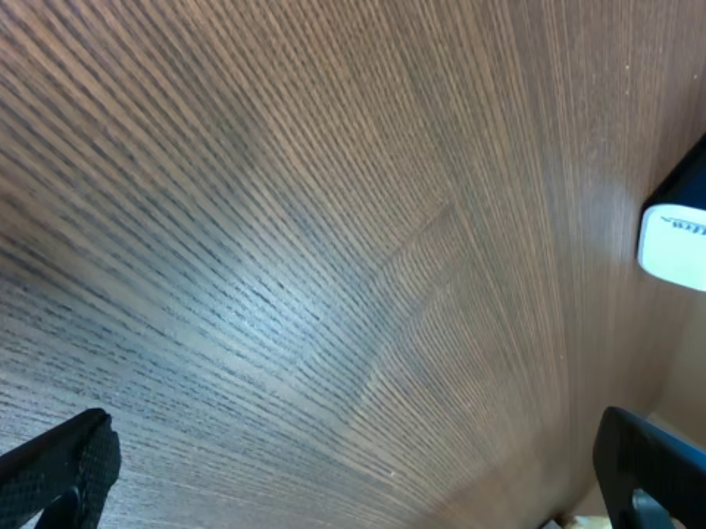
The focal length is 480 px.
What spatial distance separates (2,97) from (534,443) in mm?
451

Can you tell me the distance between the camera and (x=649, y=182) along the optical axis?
0.296m

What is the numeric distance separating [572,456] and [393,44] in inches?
23.24

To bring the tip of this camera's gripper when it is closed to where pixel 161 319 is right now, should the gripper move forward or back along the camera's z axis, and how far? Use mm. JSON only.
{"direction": "forward", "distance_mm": 26}

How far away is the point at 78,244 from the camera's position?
10.0 centimetres

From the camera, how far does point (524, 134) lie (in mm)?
183

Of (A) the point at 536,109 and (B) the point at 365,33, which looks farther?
(A) the point at 536,109

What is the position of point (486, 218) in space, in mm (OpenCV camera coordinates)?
(54, -19, 194)

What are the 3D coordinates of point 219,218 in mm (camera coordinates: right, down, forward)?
(-33, -11, 118)

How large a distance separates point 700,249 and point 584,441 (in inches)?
14.60

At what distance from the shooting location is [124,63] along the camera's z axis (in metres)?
0.090

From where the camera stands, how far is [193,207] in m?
0.112

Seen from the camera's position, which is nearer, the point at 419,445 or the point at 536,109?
the point at 536,109

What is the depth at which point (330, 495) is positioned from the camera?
224 mm

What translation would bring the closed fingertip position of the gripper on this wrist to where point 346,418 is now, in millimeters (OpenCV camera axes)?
(-3, 31, 105)

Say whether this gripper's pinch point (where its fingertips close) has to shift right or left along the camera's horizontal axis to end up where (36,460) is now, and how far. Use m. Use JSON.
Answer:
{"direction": "left", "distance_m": 0.049}

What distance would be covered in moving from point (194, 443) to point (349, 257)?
0.076 meters

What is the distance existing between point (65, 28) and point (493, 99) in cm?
12.7

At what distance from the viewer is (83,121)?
0.090m

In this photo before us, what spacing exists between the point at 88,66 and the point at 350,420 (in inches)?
6.39

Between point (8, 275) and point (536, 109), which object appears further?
point (536, 109)

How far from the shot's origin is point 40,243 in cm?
9.5

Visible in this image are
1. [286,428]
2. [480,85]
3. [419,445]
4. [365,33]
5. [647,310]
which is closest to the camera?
[365,33]

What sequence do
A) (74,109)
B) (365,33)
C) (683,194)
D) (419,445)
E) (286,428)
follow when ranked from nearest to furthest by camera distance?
(74,109) → (365,33) → (286,428) → (419,445) → (683,194)

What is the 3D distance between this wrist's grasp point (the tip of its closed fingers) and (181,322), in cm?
5.7

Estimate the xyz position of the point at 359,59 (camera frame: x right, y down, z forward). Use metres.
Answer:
(0.002, -0.052, 0.121)

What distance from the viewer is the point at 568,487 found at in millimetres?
673
